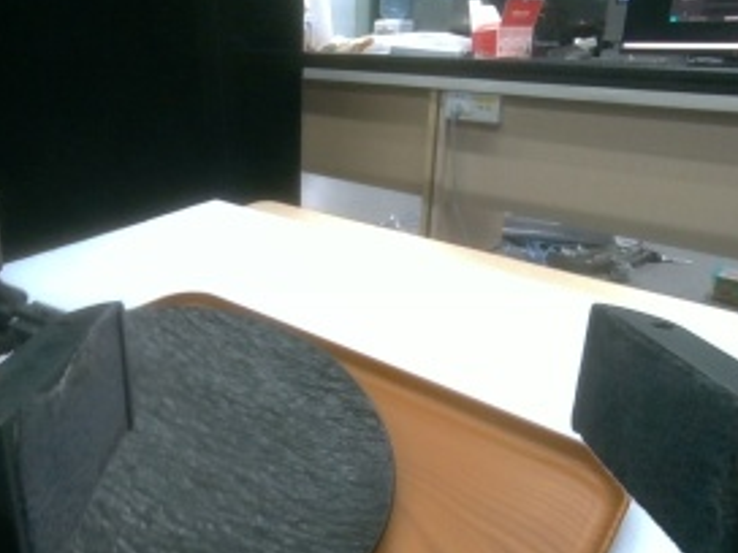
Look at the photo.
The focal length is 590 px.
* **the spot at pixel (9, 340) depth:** 30.0 centimetres
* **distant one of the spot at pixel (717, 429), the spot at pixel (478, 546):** the spot at pixel (478, 546)
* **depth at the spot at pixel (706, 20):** 119.4 centimetres
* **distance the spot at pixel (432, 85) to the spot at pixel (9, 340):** 100.9 centimetres
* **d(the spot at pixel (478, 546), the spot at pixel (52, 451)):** 25.9 centimetres
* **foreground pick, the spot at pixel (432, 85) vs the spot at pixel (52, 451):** the spot at pixel (52, 451)
